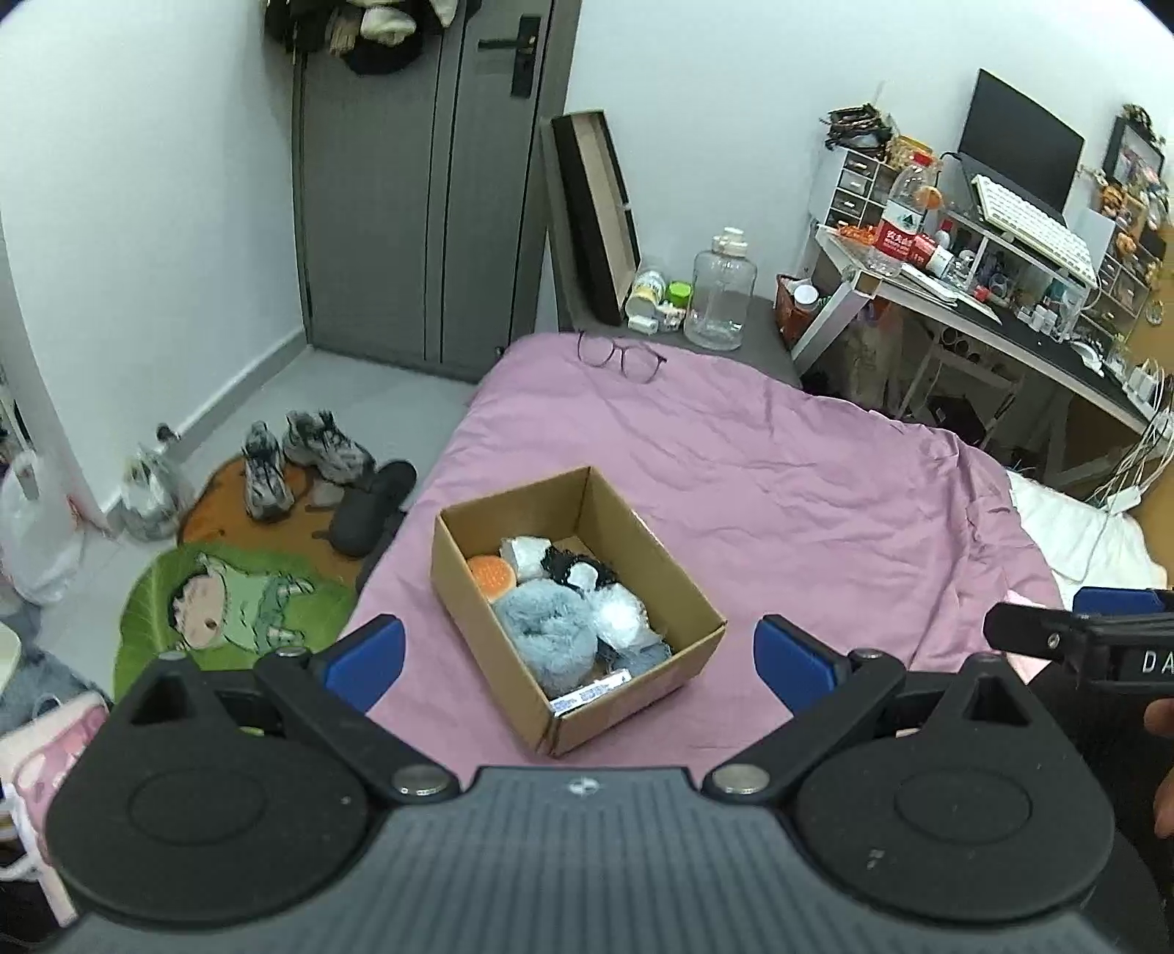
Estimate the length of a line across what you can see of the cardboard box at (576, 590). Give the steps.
Physical size ≈ 18.1 cm
Endpoints: (469, 654), (659, 542)
Size in the image = √((659 - 469)² + (654 - 542)²) = 221 px
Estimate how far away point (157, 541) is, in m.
0.97
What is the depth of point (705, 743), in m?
0.42
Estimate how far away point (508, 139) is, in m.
1.12
